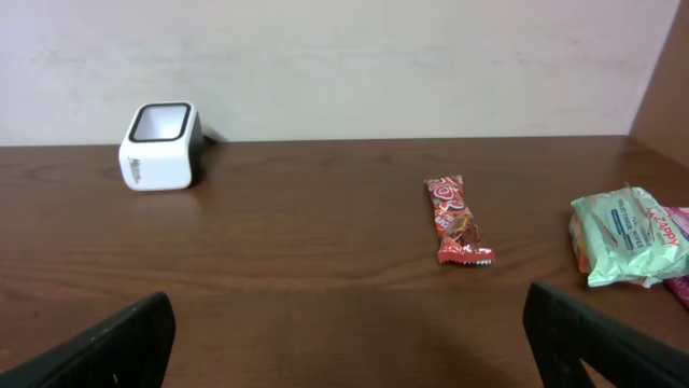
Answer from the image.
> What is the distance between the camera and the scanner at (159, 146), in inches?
17.4 inches
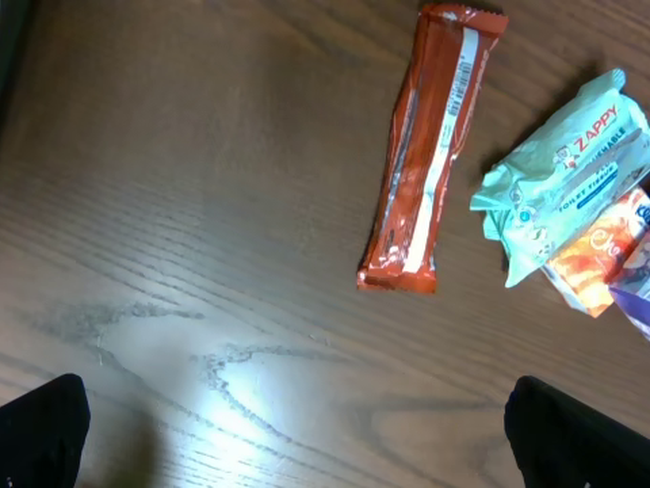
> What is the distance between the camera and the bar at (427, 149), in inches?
10.3 inches
